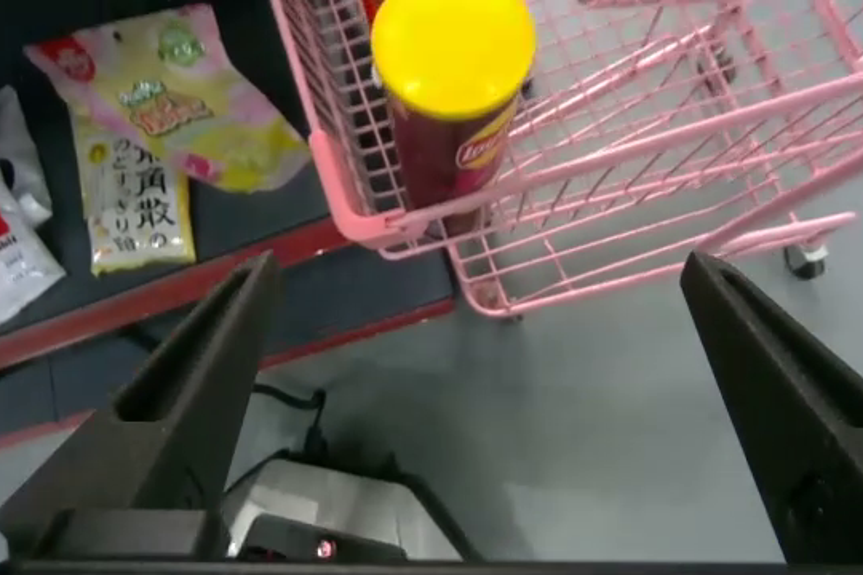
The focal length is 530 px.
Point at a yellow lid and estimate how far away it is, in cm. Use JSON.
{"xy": [451, 45], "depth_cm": 22.3}
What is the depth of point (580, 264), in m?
1.005
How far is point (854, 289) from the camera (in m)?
0.926
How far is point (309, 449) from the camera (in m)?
0.993
